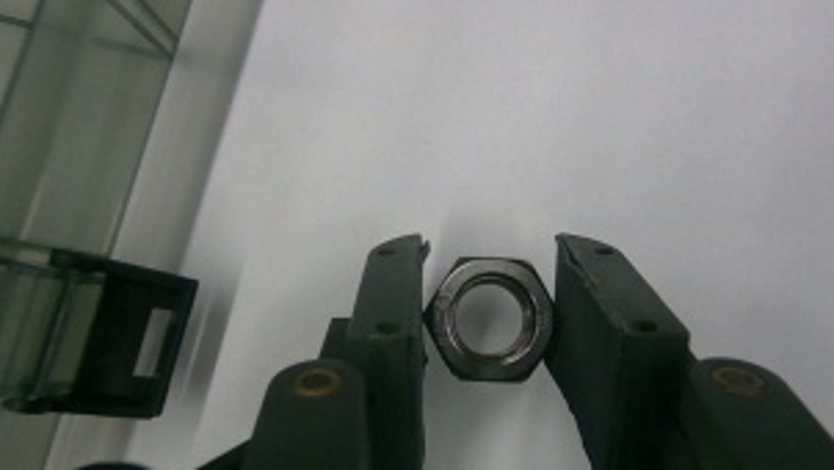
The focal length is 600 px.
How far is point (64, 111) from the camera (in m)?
0.097
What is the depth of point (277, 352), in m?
0.123
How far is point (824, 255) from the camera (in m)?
0.124
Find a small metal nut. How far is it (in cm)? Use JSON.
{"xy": [476, 366], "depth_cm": 9.0}
